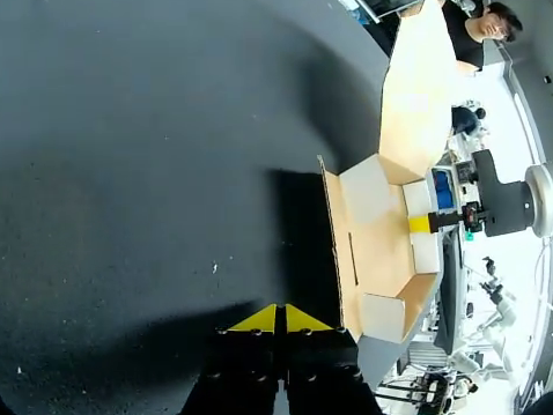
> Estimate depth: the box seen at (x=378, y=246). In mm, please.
That's 223 mm.
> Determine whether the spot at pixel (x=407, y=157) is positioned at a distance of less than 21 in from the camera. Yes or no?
Yes.
